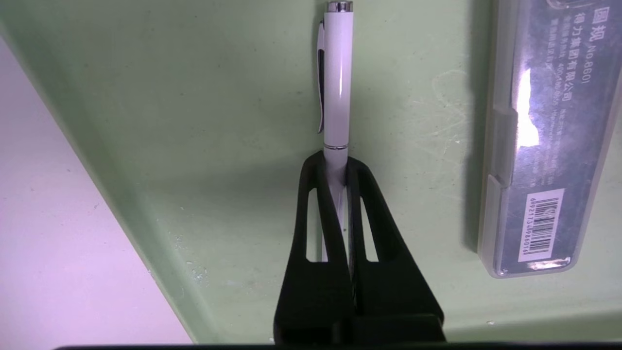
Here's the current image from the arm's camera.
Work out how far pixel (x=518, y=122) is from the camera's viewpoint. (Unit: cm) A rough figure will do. ~10 cm.
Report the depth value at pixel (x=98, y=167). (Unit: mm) ~128 mm.
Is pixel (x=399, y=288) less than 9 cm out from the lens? Yes.
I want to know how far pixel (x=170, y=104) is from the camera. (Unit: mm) ~115 mm.
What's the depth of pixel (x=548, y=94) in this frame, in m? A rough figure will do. ~0.10 m.
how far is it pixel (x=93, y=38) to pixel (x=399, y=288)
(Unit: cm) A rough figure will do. ~12 cm.
